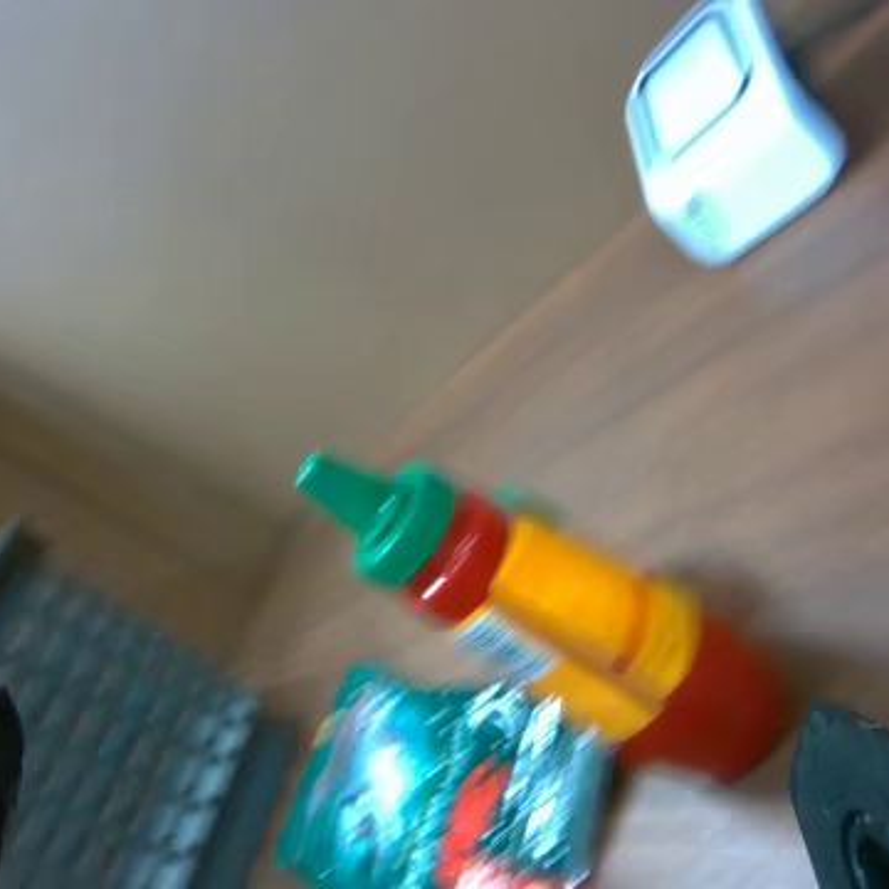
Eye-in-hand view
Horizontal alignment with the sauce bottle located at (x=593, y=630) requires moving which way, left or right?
Right.
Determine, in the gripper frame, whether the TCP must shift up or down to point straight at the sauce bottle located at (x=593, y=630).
Down.
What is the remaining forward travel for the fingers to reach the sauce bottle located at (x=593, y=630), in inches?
5.1 inches.
